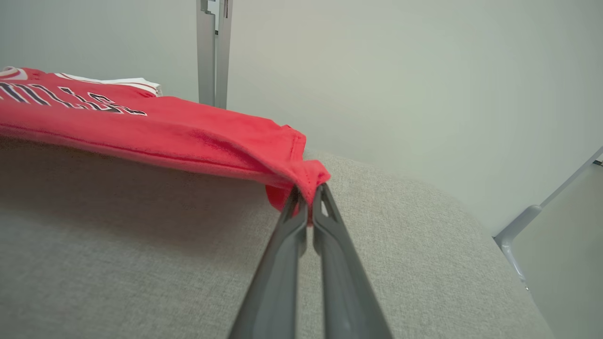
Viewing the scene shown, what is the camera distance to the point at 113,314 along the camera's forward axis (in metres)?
0.13

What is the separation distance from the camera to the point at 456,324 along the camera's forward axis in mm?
181

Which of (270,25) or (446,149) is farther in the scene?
(446,149)

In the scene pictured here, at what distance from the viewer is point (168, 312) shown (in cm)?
13.6

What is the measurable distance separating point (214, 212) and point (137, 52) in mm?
600

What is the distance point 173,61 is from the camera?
57.1cm

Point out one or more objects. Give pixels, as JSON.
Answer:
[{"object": "garment", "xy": [165, 127]}]

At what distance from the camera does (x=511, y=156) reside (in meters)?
0.60

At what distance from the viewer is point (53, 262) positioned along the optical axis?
138 mm

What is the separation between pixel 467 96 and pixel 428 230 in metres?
0.43

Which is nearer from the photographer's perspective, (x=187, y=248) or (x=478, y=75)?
(x=187, y=248)

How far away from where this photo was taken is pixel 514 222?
0.71 meters

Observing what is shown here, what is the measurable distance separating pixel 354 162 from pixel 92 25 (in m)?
0.72

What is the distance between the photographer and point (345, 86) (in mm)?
553

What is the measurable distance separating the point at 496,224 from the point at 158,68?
109.9 centimetres

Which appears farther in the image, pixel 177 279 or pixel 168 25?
pixel 168 25

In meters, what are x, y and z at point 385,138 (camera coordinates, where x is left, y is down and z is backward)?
(-0.221, -0.081, -0.615)

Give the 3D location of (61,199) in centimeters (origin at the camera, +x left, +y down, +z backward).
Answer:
(18.6, 2.4, -17.2)
